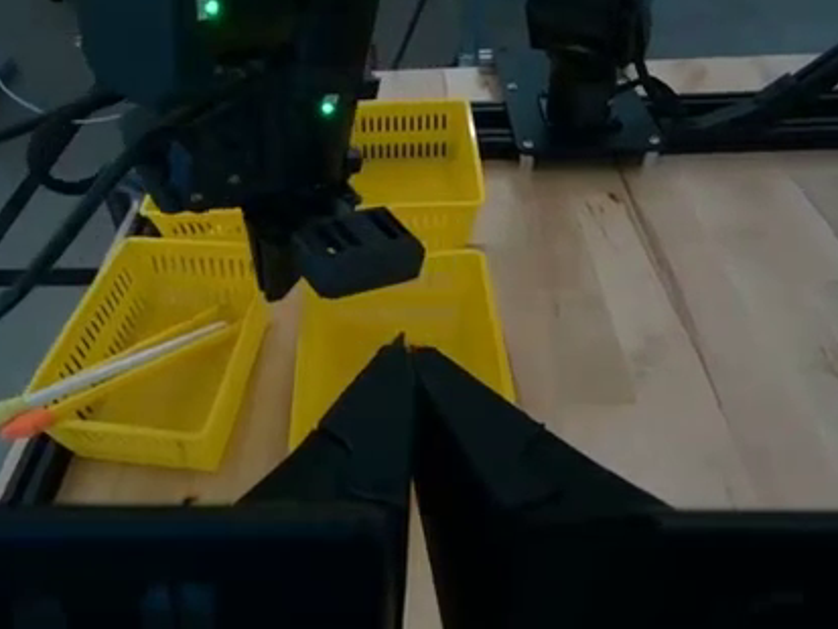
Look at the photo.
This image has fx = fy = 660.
The Euclidean distance from the gripper fingertips to the yellow bin @ [181, 435] is 261 mm.
